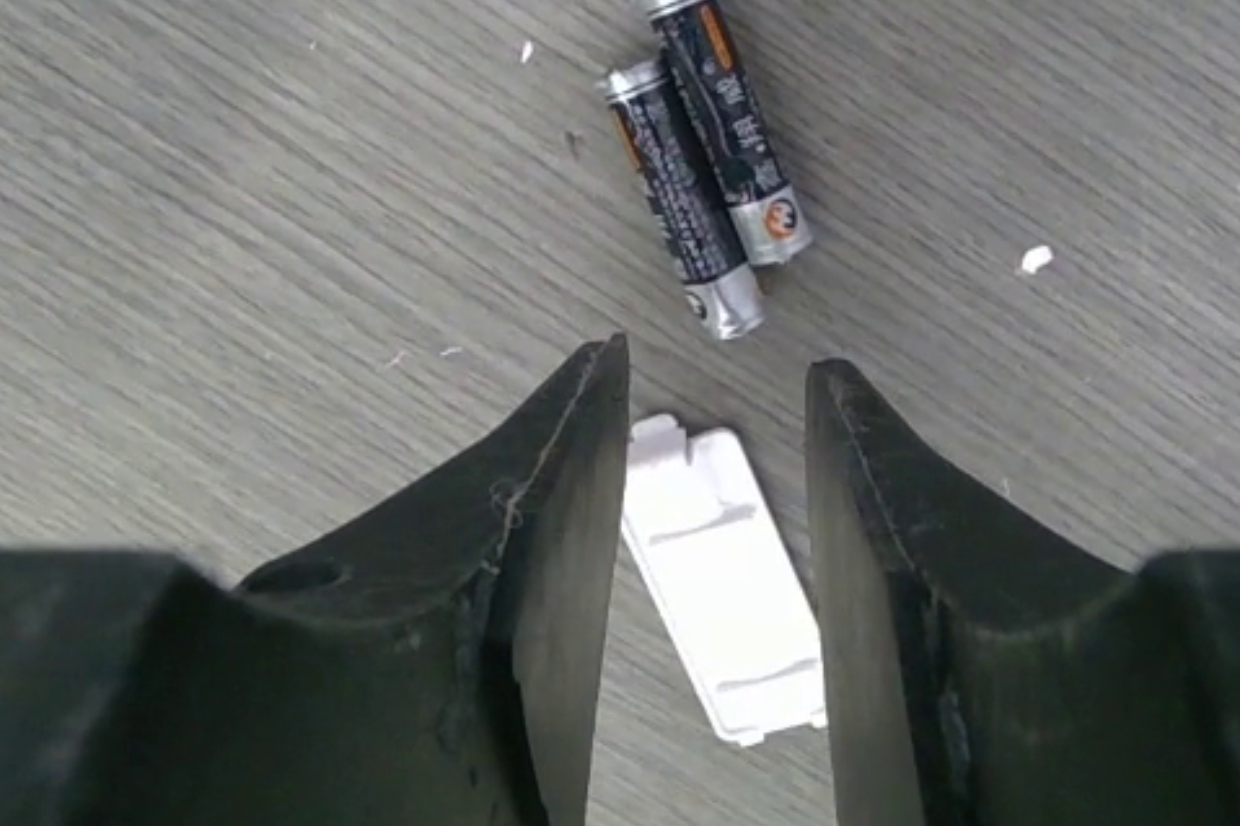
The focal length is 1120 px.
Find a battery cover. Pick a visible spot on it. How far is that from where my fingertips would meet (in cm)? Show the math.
Where the fingertips would meet: pixel (710, 376), depth ≈ 14.9 cm
Battery cover: pixel (700, 532), depth ≈ 18.2 cm
Ahead = object depth - fingertip depth = 18.2 - 14.9 = 3.3 cm
Right of the fingertips ≈ -0.2 cm
Down from the fingertips ≈ 2.9 cm
Distance = √(ahead² + right² + down²) = √(3.3² + (-0.2)² + 2.9²) = 4.4 cm
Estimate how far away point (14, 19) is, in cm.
17.0
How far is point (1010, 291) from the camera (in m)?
0.168
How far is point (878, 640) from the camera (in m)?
0.077
